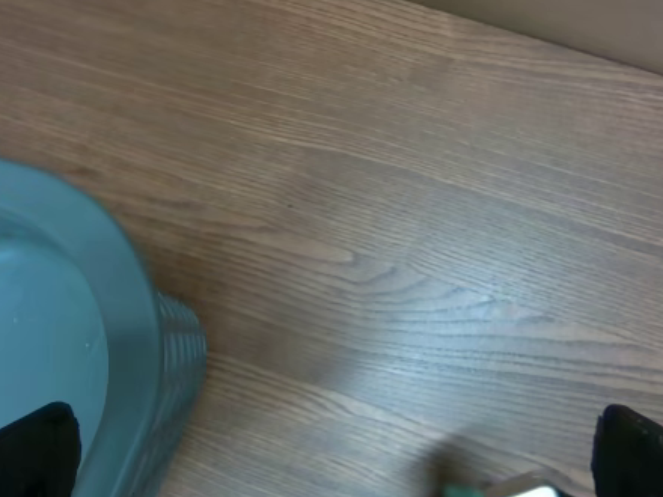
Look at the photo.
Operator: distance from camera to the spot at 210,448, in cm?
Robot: 42.3
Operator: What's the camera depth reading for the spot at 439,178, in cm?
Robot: 45.7
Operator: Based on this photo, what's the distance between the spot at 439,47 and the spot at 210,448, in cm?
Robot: 42.8
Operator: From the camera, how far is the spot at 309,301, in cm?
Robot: 44.1
